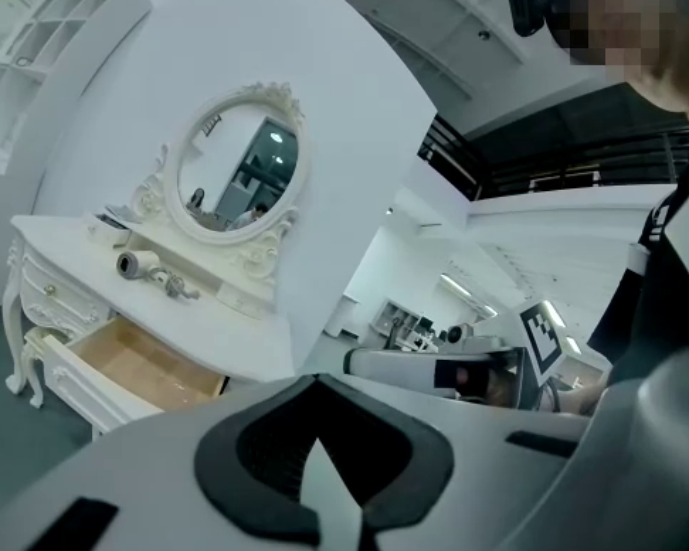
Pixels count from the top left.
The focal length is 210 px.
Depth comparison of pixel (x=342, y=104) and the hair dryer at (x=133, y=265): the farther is pixel (x=342, y=104).
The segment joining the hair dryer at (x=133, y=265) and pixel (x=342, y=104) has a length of 974 mm.
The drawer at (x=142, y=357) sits 384 mm from the camera.
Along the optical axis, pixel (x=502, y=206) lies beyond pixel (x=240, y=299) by 1697 mm.
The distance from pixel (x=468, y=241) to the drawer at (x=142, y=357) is 3671 mm.
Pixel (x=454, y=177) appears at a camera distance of 3092 mm.
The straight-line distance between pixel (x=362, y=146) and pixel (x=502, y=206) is 2455 mm.
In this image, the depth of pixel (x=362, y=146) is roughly 847 mm.
